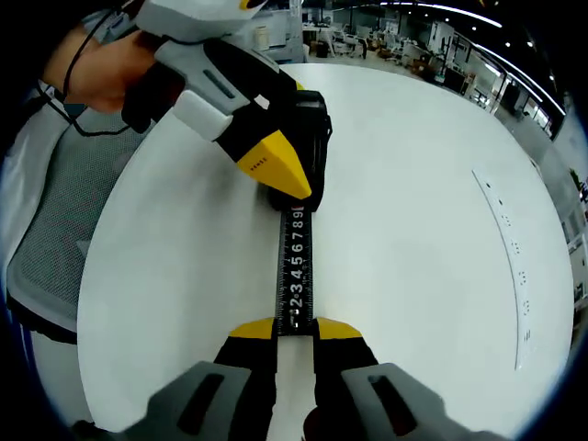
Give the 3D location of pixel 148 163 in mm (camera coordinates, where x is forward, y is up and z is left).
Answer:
(225, 100, 233)

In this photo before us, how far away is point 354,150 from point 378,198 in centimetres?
7.3

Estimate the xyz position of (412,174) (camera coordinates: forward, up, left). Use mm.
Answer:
(193, 62, -135)

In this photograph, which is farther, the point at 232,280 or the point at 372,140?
the point at 372,140

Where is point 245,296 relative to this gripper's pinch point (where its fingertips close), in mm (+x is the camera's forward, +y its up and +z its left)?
(12, 10, 44)

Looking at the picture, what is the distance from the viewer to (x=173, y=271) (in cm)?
14.6

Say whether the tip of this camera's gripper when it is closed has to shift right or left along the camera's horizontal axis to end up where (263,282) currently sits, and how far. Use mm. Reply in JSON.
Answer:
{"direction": "left", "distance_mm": 30}

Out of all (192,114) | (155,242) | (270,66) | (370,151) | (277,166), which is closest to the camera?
(192,114)

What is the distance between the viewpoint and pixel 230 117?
83 mm

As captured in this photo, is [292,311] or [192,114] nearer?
[192,114]

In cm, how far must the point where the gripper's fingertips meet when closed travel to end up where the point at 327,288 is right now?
2.8

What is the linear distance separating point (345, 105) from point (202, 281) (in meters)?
0.320

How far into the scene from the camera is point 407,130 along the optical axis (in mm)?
238

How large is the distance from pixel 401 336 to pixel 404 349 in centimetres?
1.2

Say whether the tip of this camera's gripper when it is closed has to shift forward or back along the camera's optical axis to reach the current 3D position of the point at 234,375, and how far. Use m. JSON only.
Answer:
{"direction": "back", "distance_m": 0.074}

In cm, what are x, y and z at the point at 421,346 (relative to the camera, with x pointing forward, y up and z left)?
(11.0, -9.6, -9.9)

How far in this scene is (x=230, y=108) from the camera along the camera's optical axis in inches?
3.19

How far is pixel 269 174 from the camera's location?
10.9 centimetres

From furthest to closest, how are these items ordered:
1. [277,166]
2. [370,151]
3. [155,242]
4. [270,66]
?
[370,151] → [155,242] → [270,66] → [277,166]

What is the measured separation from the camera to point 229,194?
184 mm

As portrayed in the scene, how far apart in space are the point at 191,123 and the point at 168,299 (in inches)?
5.55

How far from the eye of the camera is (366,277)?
0.464ft

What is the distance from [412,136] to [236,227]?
10.67 inches

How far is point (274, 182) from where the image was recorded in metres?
0.113

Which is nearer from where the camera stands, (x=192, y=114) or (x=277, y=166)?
(x=192, y=114)

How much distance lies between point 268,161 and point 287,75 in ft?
0.390

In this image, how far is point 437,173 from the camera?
0.196 metres
